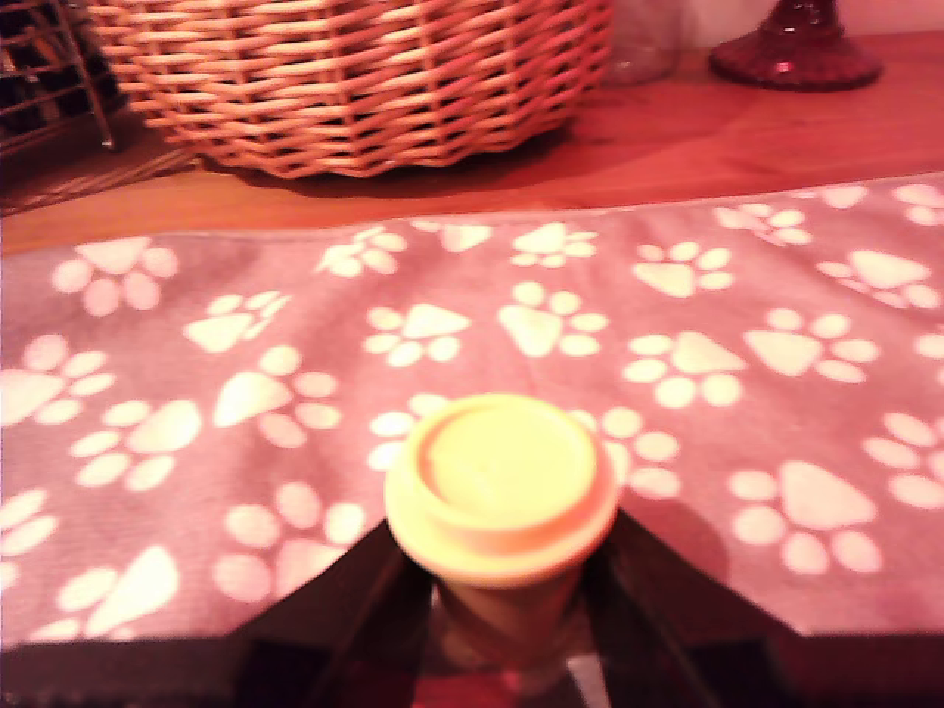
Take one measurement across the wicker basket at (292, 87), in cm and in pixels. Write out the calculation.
Physical size ≈ 19.1 cm
Opposite edges: (123, 89), (584, 89)
Size in the image = 584 - 123 = 461 px
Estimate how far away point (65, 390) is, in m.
0.184
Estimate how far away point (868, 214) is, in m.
0.242
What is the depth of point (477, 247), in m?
0.235
